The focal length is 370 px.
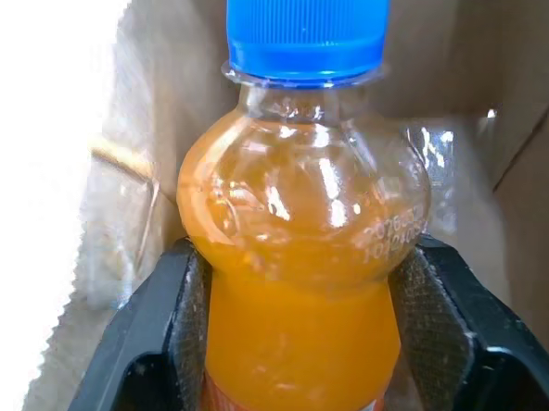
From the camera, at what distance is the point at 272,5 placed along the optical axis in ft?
0.20

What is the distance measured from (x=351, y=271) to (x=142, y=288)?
0.139 feet

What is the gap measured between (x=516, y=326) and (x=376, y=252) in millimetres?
26

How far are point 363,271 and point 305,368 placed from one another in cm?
3.2

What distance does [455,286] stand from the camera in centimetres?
6.9

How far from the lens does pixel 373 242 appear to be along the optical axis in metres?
0.07

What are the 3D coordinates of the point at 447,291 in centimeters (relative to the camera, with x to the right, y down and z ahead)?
(3.2, 1.6, 6.9)

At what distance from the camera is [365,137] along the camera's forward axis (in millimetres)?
76

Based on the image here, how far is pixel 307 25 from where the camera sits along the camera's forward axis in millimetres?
61

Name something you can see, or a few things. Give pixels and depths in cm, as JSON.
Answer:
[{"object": "bottle", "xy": [302, 262], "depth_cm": 7.3}]

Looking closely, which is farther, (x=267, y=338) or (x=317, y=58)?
(x=267, y=338)

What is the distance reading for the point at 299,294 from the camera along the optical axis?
0.255 ft

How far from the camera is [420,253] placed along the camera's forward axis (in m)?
0.08

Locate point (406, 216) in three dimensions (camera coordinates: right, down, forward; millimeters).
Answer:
(27, 2, 76)

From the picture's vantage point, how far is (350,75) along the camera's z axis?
6.6cm

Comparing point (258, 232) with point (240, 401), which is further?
point (240, 401)
